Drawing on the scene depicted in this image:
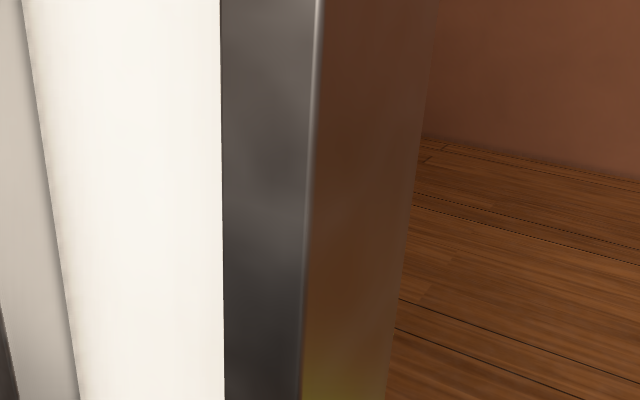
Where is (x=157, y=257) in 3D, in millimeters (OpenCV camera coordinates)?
(-62, 22, 207)

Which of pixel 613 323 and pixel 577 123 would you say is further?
pixel 577 123

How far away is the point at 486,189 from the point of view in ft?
8.211

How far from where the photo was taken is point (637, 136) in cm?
269.4

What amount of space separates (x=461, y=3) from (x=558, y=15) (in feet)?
1.641

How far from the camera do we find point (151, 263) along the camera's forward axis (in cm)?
21.0

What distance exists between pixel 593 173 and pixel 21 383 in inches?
118.62

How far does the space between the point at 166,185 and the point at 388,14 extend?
0.096 m

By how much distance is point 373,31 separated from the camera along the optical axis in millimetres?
143

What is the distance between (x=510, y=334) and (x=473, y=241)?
0.559 m

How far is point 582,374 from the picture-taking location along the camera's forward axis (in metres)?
1.351

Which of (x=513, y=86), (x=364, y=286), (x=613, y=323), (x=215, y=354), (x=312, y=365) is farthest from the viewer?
(x=513, y=86)

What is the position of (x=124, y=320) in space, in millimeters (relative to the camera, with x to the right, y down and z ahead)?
(-84, 52, 232)

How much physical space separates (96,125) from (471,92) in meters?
3.046

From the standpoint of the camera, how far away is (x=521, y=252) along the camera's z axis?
1940mm

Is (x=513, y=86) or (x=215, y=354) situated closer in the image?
(x=215, y=354)

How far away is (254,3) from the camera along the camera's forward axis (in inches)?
4.96

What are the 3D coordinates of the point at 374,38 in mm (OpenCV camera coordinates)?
(15, -43, 144)

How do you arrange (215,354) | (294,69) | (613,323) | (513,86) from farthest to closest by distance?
1. (513,86)
2. (613,323)
3. (215,354)
4. (294,69)

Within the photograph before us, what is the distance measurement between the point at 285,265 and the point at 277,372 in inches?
1.48

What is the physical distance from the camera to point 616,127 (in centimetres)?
272.9

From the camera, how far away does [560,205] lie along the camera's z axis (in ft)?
7.795

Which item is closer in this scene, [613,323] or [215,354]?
[215,354]
